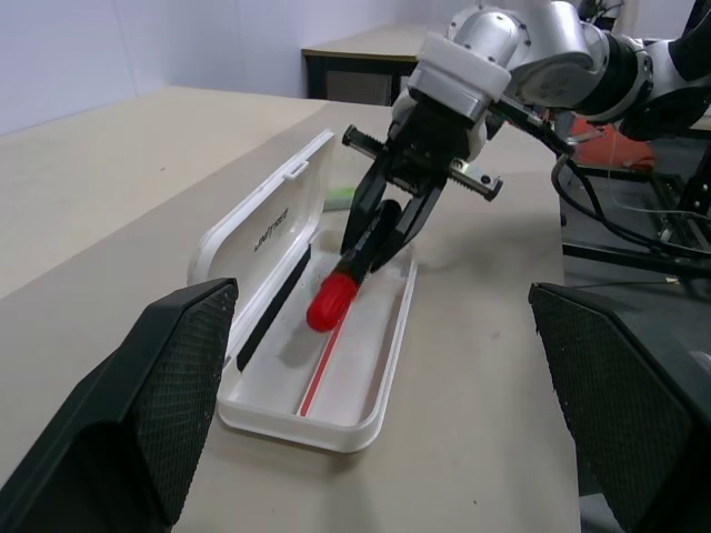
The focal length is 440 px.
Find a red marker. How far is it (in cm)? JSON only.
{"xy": [329, 305], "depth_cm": 24.7}
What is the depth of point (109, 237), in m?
0.38
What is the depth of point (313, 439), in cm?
20.9
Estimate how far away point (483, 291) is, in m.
0.32
